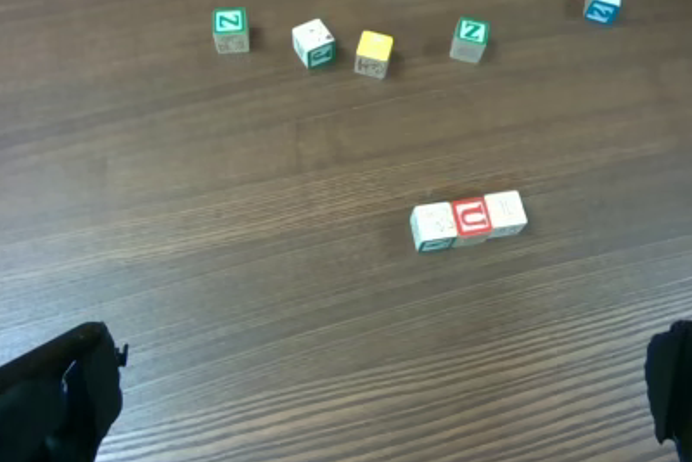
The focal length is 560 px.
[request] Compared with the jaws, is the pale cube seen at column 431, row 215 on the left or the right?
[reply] It's right for the pale cube seen at column 431, row 215.
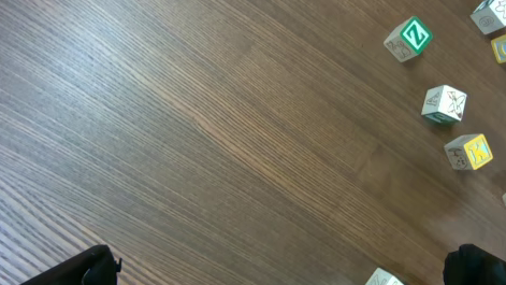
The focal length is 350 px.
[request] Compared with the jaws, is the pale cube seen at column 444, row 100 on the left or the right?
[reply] It's right for the pale cube seen at column 444, row 100.
